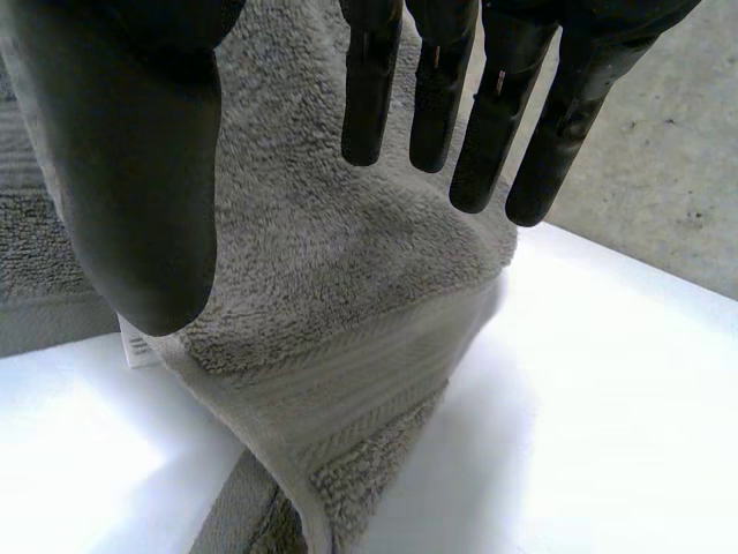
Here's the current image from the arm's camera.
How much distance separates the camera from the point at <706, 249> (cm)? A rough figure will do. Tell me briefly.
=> I'd say 54 centimetres.
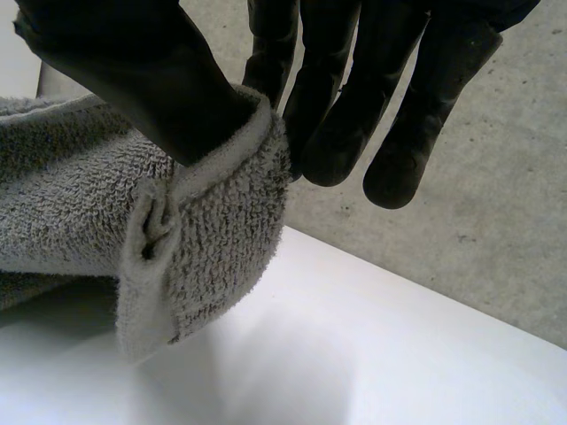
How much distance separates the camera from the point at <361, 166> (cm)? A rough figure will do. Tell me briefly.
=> I'd say 63 centimetres.
